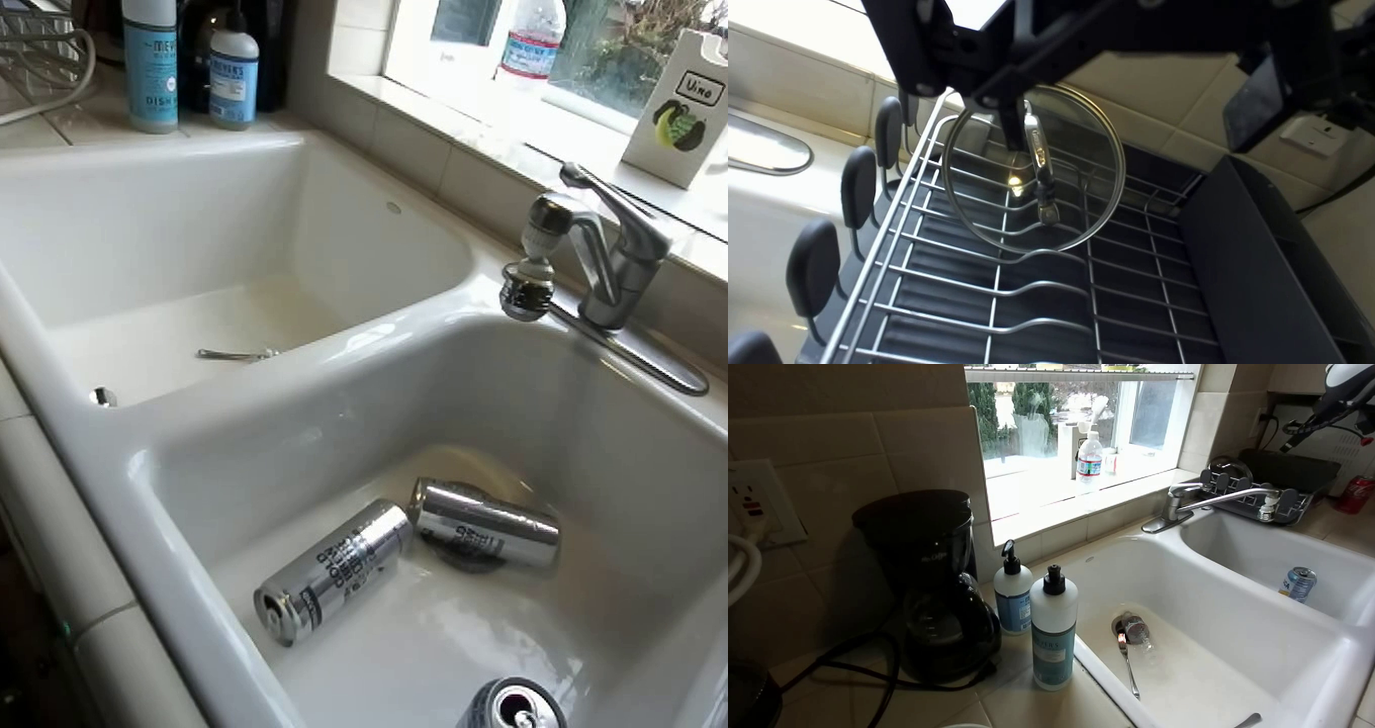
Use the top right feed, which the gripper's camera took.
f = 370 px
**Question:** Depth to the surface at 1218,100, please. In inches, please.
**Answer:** 20.0 in

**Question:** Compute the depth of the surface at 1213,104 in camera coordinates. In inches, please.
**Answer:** 20.2 in

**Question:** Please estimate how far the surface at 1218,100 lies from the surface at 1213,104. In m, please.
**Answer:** 0.008 m

